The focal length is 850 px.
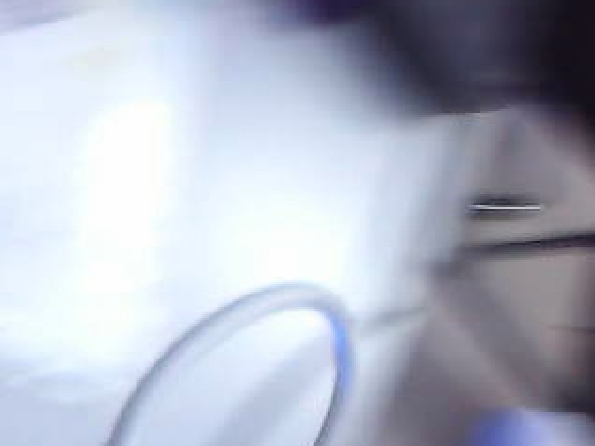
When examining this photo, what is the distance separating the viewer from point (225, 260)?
333mm

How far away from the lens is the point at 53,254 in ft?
0.88

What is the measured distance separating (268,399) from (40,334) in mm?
106

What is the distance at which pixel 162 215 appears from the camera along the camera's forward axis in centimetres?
30.5

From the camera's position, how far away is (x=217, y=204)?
0.34 m

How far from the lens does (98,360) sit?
28.0 cm

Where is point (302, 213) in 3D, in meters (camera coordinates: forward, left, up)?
(0.371, -0.002, 0.004)

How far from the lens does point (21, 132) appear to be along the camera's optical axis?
26.6cm

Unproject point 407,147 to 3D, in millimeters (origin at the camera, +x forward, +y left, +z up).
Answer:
(438, -55, 38)

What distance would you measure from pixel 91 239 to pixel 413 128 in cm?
21.5

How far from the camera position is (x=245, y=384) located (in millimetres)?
329

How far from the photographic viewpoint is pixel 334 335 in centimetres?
37.1

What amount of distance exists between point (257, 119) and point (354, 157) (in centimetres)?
6.3

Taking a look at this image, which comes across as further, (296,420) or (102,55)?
(296,420)

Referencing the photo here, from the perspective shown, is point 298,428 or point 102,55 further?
point 298,428

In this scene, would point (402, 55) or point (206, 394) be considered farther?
point (402, 55)

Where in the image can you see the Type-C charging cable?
(275, 296)

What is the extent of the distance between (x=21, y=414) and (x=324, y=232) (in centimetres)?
16.5
